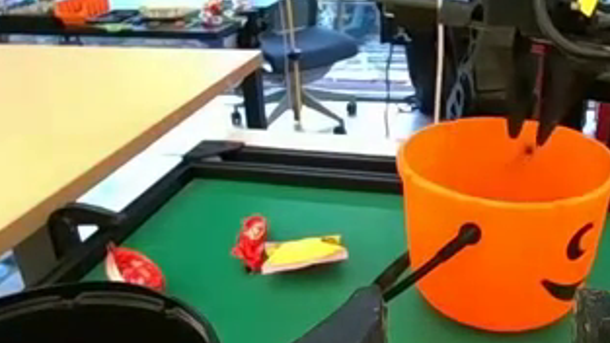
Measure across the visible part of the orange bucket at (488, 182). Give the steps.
Real size ≈ 14.6 cm
Opposite edges: (407, 209), (597, 241)
Apparent size = √((597 − 407)² + (241 − 209)²) = 193 px
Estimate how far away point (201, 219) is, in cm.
69.1
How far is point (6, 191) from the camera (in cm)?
70.3
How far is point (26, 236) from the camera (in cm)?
66.8
